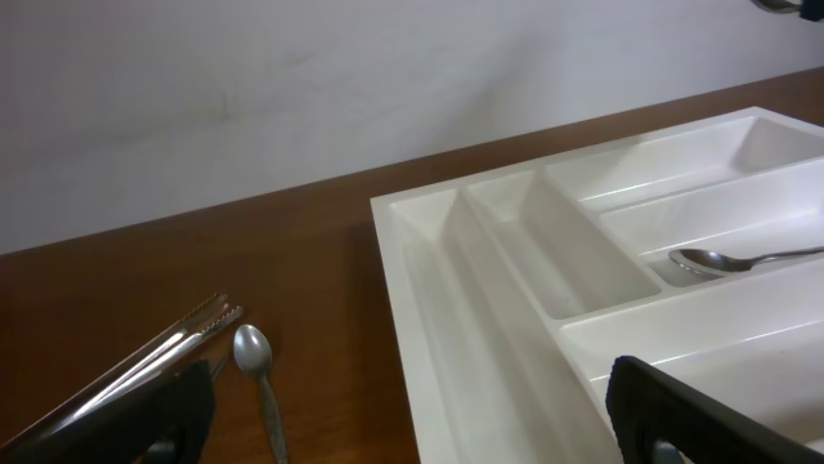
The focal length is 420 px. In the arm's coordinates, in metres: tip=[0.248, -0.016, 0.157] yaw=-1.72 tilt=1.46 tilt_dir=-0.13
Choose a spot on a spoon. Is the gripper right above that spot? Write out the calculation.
Spoon: at (252, 349)
Where the gripper would land: below the image
Gap right in the image ≈ -0.151 m
Gap up in the image ≈ 0.160 m
Image right, in the arm's axes = (cos(yaw), sin(yaw)) = (cos(-1.72), sin(-1.72)) = (-0.149, -0.989)
Image up, in the arm's axes = (-sin(yaw), cos(yaw)) = (0.989, -0.149)
Move = gap right · image right + gap up · image up = -0.151 · (-0.149, -0.989) + 0.160 · (0.989, -0.149) = (0.181, 0.125) m
Target = tip + move = (0.248, -0.016) + (0.181, 0.125) = (0.429, 0.109) m
Distance to move = √(0.181² + 0.125²) = 0.220 m
Lined up (within 0.02 m)? 0.220 ≥ 0.02, so no
